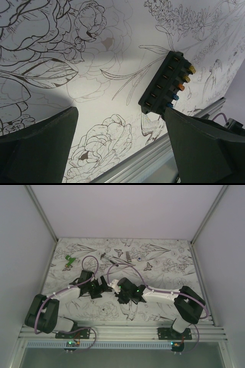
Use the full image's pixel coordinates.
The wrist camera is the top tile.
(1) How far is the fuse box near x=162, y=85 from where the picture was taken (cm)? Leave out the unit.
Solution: 21.9
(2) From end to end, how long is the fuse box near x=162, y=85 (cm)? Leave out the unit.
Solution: 9.0
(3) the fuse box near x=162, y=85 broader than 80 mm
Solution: No.
